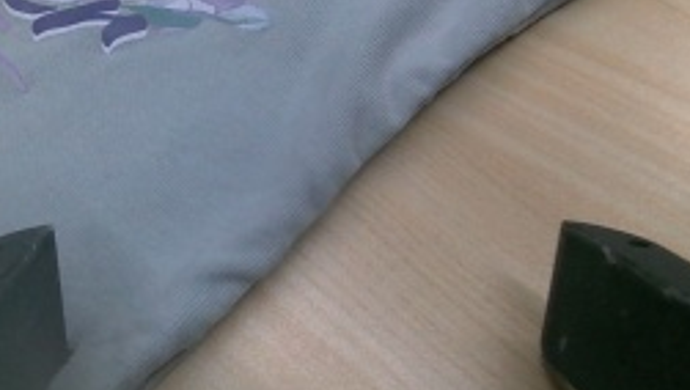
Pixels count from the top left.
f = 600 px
1. For this image, is the camera closer to the surface at (265, 314) or not, when compared with the surface at (611, 245)? Answer yes or no.
no
2. camera to the surface at (559, 273) distance pls
about 8.9 cm
3. what depth is the surface at (188, 267) at
about 10.0 cm
4. camera to the surface at (273, 204) distance pls
about 10.6 cm
5. How far is the surface at (611, 245) located from the surface at (273, 204)?
about 5.2 cm
6. Depth estimate for the surface at (496, 229), please.
about 11.7 cm
